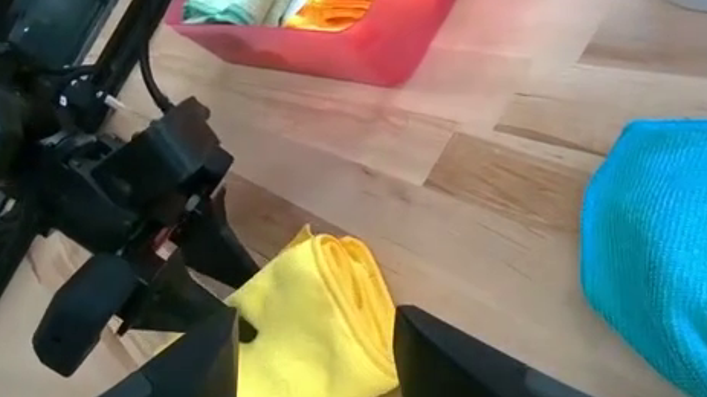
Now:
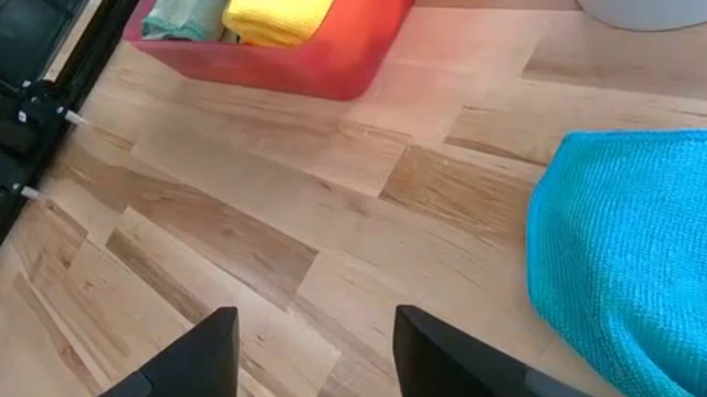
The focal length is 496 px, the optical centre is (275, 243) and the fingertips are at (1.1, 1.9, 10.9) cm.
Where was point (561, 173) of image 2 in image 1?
[621, 163]
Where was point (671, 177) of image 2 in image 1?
out of view
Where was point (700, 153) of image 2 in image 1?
out of view
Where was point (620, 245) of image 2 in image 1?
[686, 239]
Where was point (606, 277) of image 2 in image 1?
[671, 272]
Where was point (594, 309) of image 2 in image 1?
[656, 305]
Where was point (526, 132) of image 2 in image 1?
[583, 120]
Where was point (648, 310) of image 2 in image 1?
out of view
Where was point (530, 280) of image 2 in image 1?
[584, 273]
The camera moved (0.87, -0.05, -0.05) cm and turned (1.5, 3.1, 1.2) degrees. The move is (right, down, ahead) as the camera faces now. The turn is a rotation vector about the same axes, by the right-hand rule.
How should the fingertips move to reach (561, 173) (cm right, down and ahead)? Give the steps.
In image 1: (621, 163)
Lens distortion: small
With the camera's turn undone = (621, 163) rotated by (-1.5, -3.1, -1.2) degrees = (580, 172)
Parallax in x = 580 − 561 = 19 px
Pixels from centre = 580 − 275 = 305 px
Depth = (focal length × move right − pixels from centre × move ahead) ÷ parallax = (496 × 0.87 − 305 × (-0.05)) ÷ 19 = (431.52 − (-15.25)) ÷ 19 = 446.77 ÷ 19 = 23.5 cm
Right of the camera = (x − centre x) × depth ÷ focal length = (561 − 275) × 23.5 ÷ 496 = 13.6 cm
Down from the camera = (y − centre y) × depth ÷ focal length = (173 − 243) × 23.5 ÷ 496 = -3.3 cm
From the fingertips = (right, down, depth) − fingertips = (13.6, -3.3, 23.5) − (1.1, 1.9, 10.9) = (12.5, -5.2, 12.6) cm
Would the fingertips close on that exact spot? no
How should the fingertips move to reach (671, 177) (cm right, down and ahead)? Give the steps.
In image 1: out of view, so can't triangulate
Depth ≈ 20.2 cm
Right of the camera ≈ 16.3 cm
Down from the camera ≈ -2.7 cm
From the fingertips = (right, down, depth) − fingertips = (16.3, -2.7, 20.2) − (1.1, 1.9, 10.9) = (15.2, -4.6, 9.3) cm
Would the fingertips close on that exact spot? no
